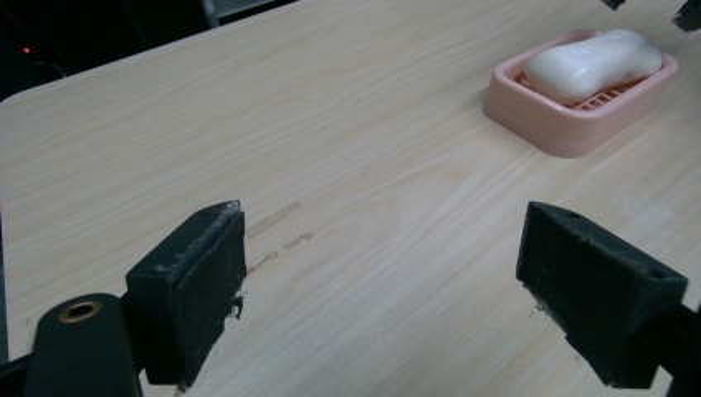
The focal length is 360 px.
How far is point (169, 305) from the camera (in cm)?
6.3
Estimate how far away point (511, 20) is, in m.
0.395
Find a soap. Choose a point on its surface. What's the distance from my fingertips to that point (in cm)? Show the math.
Where the fingertips would meet: pixel (381, 222), depth ≈ 11.4 cm
Soap: pixel (591, 63), depth ≈ 24.2 cm
Ahead = object depth − fingertip depth = 24.2 − 11.4 = 12.8 cm
Right of the fingertips ≈ 15.4 cm
Down from the fingertips ≈ -9.9 cm
Total distance = √(ahead² + right² + down²) = √(12.8² + 15.4² + (-9.9)²) = 22.3 cm
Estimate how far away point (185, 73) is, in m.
0.364
